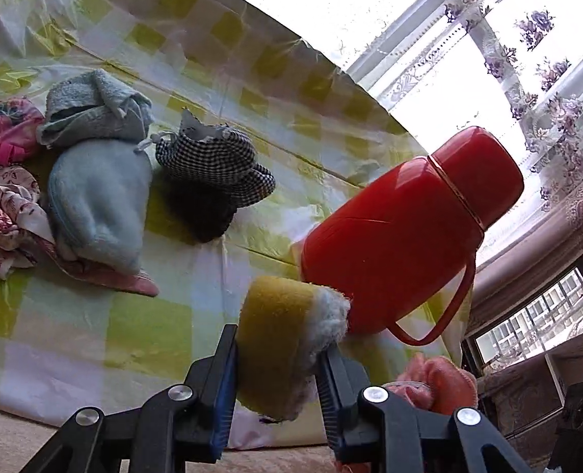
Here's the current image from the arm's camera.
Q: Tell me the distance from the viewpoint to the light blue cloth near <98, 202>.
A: I'd estimate 164 millimetres.
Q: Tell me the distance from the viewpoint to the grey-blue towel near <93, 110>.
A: I'd estimate 185 millimetres.
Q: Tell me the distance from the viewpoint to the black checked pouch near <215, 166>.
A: I'd estimate 236 millimetres.
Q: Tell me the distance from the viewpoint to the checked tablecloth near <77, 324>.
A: I'd estimate 143 millimetres.
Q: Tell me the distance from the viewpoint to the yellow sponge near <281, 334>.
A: I'd estimate 97 millimetres.
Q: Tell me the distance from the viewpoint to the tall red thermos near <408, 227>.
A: I'd estimate 251 millimetres.
